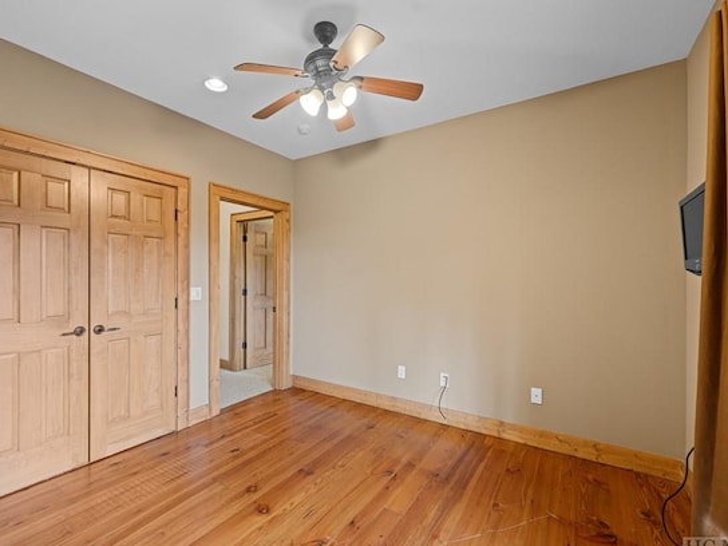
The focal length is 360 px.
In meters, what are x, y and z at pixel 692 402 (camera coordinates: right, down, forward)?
(1.99, 0.79, 2.30)

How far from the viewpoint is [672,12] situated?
6.49 feet

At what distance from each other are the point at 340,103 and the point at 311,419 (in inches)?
105

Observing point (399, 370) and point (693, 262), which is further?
point (399, 370)

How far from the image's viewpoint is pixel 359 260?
377 cm

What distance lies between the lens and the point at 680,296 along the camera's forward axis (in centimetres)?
241

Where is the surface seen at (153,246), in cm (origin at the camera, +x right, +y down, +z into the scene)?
(-172, -21, 278)

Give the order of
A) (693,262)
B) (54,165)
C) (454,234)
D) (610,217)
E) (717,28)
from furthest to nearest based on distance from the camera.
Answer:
1. (454,234)
2. (610,217)
3. (54,165)
4. (693,262)
5. (717,28)

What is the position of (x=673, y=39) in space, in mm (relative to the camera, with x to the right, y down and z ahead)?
(1794, -1360, 2200)

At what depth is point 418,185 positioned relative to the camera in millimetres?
3415

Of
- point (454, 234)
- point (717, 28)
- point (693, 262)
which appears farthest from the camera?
point (454, 234)

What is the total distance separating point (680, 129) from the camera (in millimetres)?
2413

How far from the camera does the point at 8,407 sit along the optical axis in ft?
6.58

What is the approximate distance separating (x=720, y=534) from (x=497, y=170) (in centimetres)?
249

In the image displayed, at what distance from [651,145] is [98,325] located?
400 centimetres

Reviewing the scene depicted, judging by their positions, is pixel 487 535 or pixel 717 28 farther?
pixel 487 535

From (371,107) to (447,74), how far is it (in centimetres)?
70

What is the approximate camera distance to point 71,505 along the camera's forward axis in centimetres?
194

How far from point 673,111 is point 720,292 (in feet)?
5.71

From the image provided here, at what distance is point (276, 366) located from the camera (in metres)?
4.17

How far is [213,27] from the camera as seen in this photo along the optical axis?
1971 millimetres

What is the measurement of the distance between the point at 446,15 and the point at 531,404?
272 centimetres

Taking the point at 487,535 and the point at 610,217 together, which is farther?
the point at 610,217
